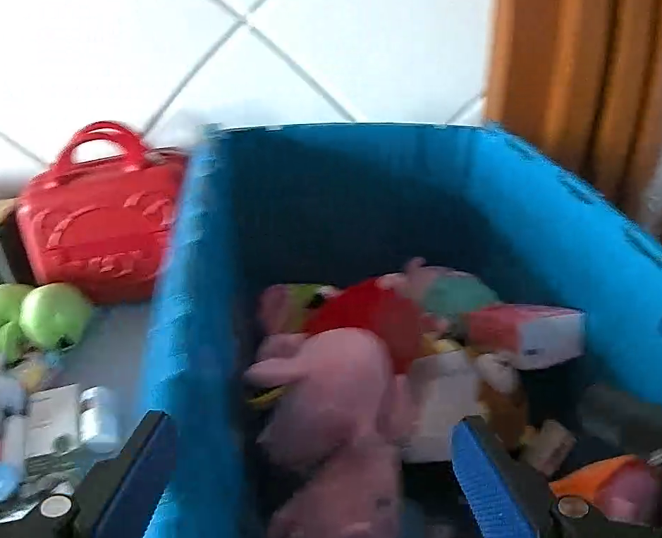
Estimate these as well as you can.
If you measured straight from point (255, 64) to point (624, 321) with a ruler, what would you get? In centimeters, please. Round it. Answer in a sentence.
I get 63 cm.

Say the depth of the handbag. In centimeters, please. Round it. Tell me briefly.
Around 57 cm.

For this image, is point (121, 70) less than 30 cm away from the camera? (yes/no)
no

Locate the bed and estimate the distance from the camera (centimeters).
I can't answer that: there isn't a bed in the photo.

